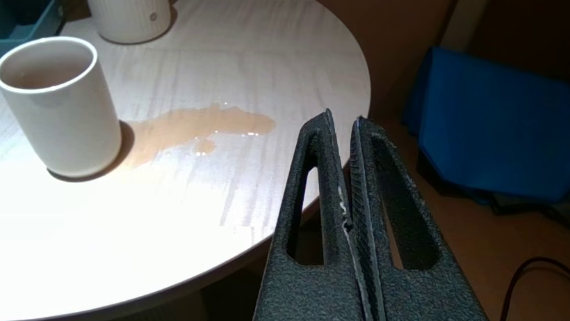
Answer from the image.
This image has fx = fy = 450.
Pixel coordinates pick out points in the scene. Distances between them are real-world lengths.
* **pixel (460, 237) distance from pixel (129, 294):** 21.1 in
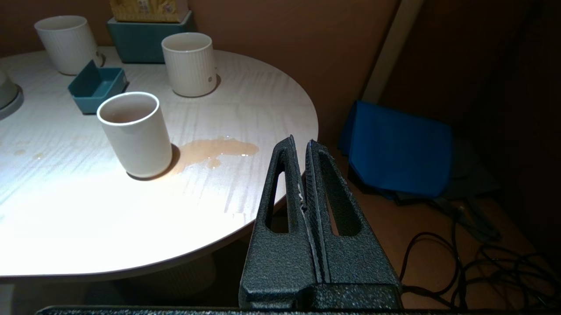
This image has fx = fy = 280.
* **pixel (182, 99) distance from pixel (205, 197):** 10.2 in
